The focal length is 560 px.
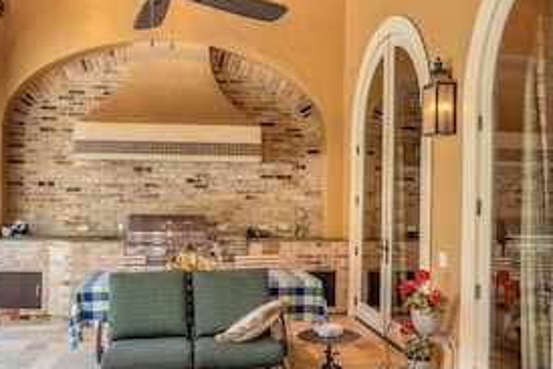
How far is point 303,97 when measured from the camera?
7455 mm

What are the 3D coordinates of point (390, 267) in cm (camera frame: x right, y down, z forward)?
(112, 83, 565)

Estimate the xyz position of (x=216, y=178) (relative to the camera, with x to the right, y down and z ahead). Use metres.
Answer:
(-0.78, -0.07, 7.22)

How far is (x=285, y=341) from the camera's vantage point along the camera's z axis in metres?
3.77

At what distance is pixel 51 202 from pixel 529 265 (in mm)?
5577

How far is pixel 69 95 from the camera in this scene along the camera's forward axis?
23.1 ft

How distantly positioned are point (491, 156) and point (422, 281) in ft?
3.52

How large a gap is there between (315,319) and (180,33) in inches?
163

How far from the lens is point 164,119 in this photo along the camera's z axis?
6678 millimetres

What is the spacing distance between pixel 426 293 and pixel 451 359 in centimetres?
50

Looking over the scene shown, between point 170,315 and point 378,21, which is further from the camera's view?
point 378,21

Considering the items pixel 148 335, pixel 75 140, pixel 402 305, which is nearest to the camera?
pixel 148 335

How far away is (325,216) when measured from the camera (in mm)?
7329

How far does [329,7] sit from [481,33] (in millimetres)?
3594

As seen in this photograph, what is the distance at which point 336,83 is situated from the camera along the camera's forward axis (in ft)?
23.7

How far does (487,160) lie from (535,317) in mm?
1063

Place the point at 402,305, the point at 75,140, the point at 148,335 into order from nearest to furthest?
the point at 148,335 → the point at 402,305 → the point at 75,140

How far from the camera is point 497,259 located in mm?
3748

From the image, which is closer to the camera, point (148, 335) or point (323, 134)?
point (148, 335)

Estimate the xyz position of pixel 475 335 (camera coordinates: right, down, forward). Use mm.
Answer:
(1327, 1024, 3840)

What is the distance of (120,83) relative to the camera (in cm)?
710

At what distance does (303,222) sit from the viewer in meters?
7.44
